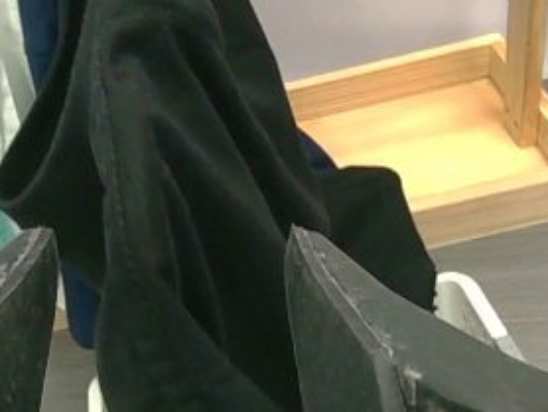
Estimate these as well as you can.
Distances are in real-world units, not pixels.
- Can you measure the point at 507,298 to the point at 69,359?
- The real-world distance between the point at 507,298 and the point at 69,359 is approximately 15.2 inches.
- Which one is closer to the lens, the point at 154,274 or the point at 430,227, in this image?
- When the point at 154,274 and the point at 430,227 are compared by distance to the camera, the closer is the point at 154,274.
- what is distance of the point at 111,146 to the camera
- Judging by eye, the point at 111,146 is 6.4 inches from the camera.
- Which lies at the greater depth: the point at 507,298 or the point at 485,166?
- Comparing the point at 485,166 and the point at 507,298, the more distant object is the point at 485,166.
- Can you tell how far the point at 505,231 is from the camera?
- The z-distance from the camera to the point at 505,231 is 28.8 inches.
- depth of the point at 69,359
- The estimated depth of the point at 69,359 from the camera is 27.6 inches.
